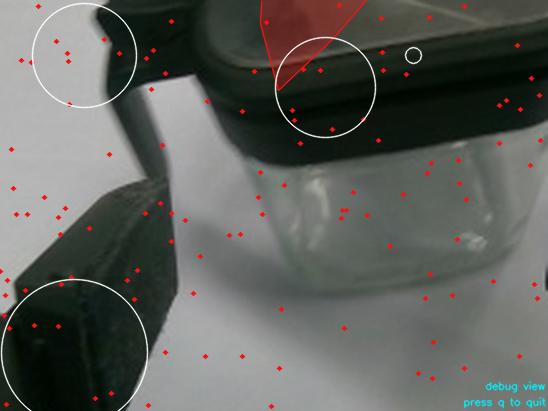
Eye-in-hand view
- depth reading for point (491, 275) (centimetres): 15
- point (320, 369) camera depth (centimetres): 15
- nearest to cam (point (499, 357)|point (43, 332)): point (43, 332)
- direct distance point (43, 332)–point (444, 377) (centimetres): 11
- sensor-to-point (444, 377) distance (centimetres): 14
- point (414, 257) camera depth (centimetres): 16
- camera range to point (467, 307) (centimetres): 15
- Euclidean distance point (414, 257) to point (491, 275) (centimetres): 2
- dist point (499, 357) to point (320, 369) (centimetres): 5
